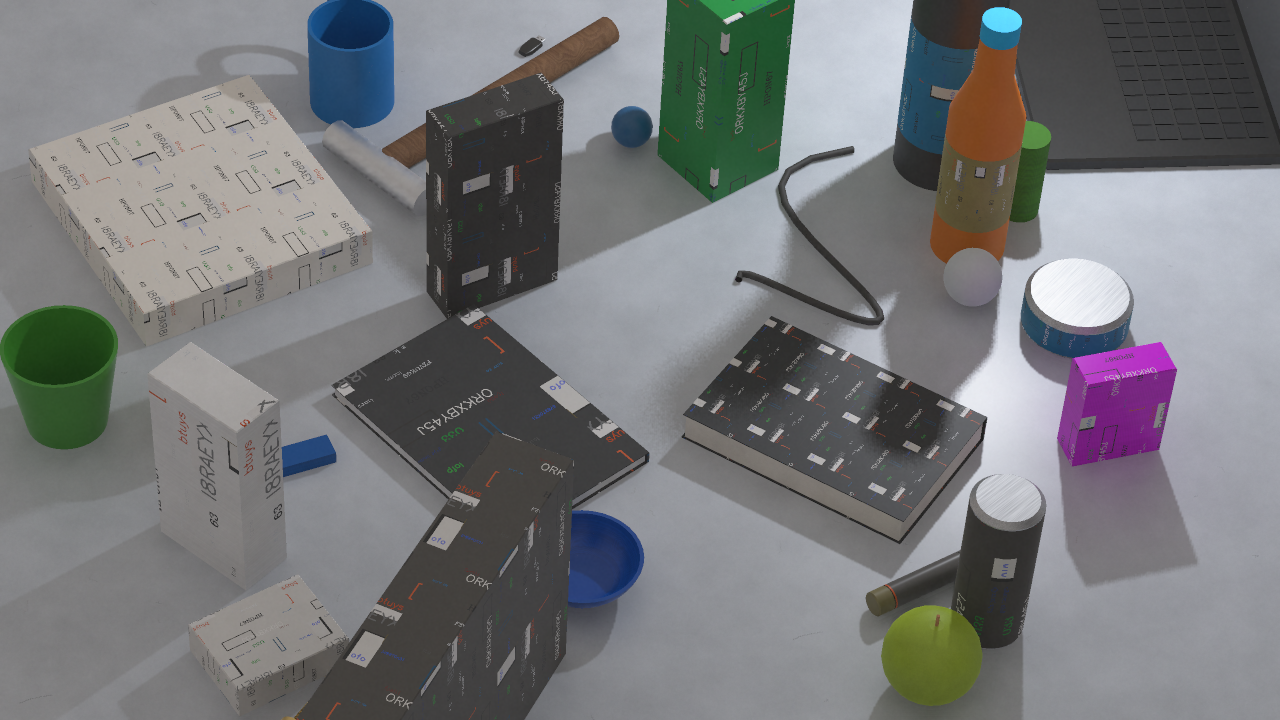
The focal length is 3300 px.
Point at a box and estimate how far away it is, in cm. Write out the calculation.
Pixel: (1116, 403)
Edges: (1062, 414), (1171, 393)
Size in pixels = sqrt((1171 - 1062)^2 + (414 - 393)^2) = 111 px
Physical size: about 8.1 cm
Distance from the camera = focal length * physical size / size in pixels = 3300 * 8.1 / 111 = 240.8 cm
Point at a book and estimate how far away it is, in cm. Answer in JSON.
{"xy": [477, 397], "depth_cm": 248.8}
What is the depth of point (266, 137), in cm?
264.9
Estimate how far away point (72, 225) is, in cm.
259.1
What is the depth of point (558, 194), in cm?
253.3
